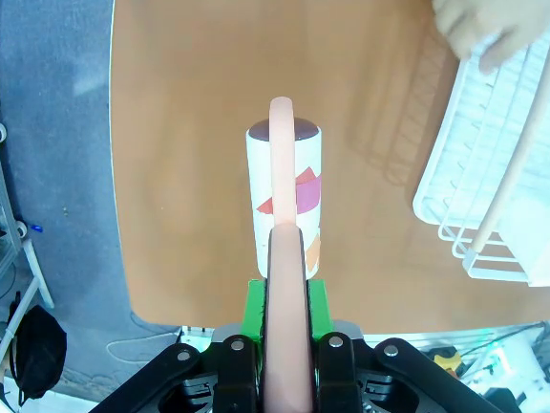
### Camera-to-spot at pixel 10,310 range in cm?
~151.7 cm.

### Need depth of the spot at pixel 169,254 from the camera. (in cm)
~45.6 cm.

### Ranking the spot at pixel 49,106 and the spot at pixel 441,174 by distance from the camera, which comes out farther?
The spot at pixel 49,106.

